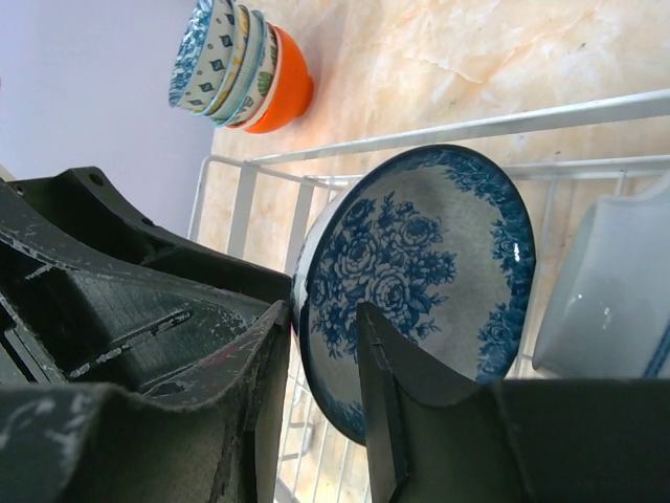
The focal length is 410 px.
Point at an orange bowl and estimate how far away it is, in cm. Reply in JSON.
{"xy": [294, 93], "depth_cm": 42.5}
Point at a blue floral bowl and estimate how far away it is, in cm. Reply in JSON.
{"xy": [426, 240], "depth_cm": 18.1}
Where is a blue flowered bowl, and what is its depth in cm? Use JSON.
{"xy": [205, 49], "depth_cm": 35.0}
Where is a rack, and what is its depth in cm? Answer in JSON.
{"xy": [589, 168], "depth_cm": 21.2}
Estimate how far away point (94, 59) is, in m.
0.675
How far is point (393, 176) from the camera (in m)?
0.159
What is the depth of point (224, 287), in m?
0.191
